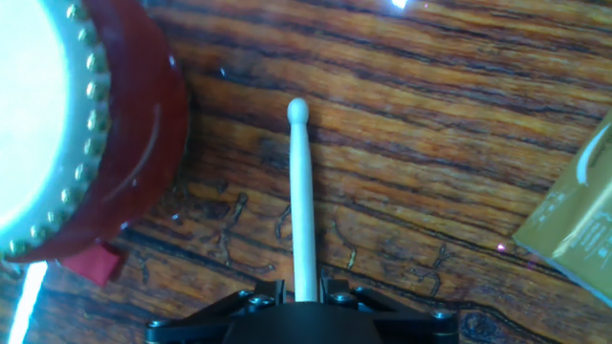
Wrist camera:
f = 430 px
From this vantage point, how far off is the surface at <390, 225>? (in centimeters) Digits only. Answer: 27.5
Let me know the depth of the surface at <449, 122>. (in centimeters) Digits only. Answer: 27.0
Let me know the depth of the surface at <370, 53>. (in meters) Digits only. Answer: 0.279
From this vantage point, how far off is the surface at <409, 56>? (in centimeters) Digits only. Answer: 27.5
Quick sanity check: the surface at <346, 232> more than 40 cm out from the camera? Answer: no
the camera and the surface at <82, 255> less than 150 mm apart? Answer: no
